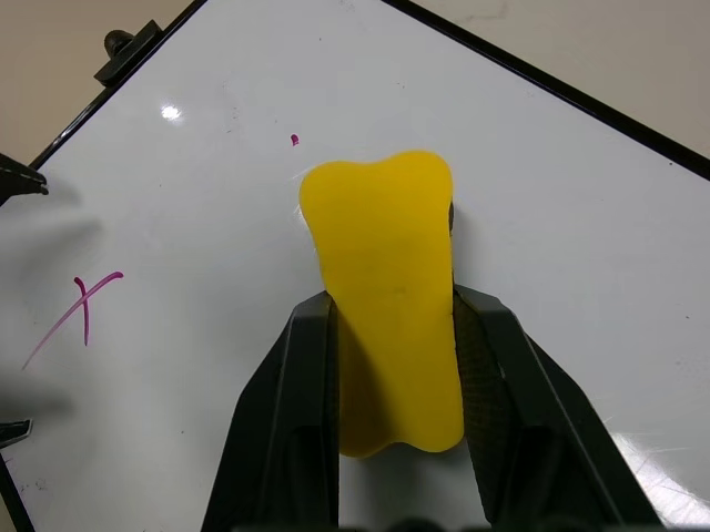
**The surface at (627, 149) or the surface at (535, 368), farther from camera?**
The surface at (627, 149).

**I need to know: is the surface at (267, 381) over 44 mm from the camera? Write 1 for yes and 0 for no.**
1

**What is the depth value of the surface at (253, 195)?**
143 mm.

**camera to the surface at (640, 400) distance pls**
Approximately 100 mm.

